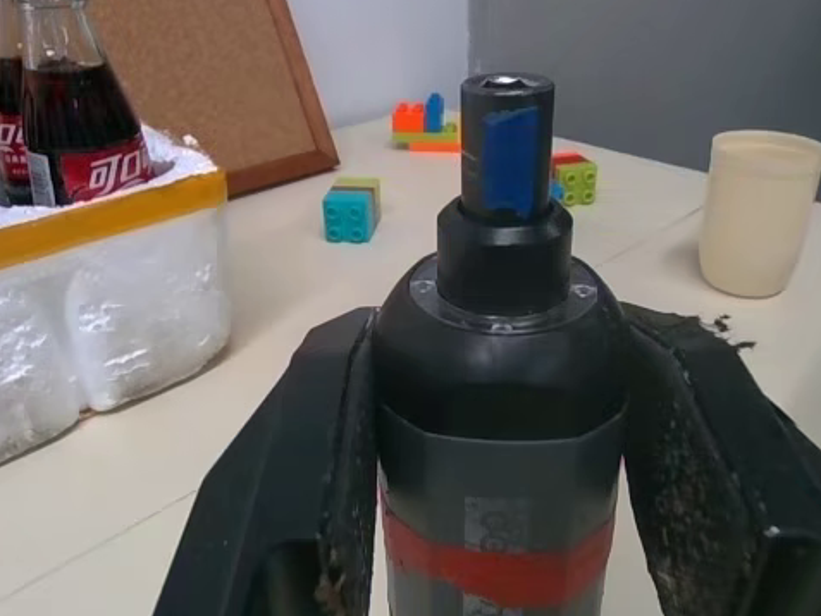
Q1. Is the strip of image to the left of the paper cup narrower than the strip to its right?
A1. no

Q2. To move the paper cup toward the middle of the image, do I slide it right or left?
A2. left

